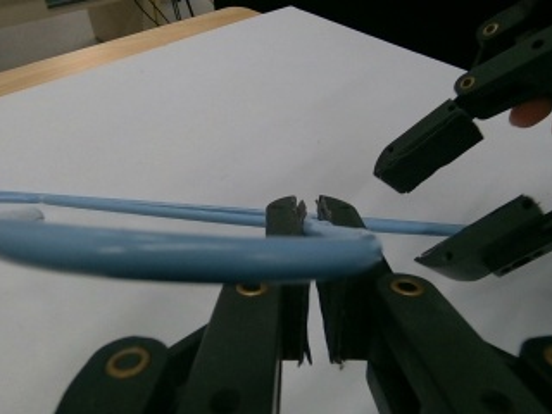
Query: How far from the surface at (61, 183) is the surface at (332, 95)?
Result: 22.7 cm.
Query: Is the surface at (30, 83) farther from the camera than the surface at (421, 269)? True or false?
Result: True.
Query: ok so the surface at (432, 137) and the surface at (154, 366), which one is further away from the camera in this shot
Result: The surface at (432, 137).
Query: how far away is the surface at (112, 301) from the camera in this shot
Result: 18.2 cm.
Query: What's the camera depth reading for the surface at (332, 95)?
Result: 33.3 cm.
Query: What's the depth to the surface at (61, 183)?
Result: 23.7 cm.
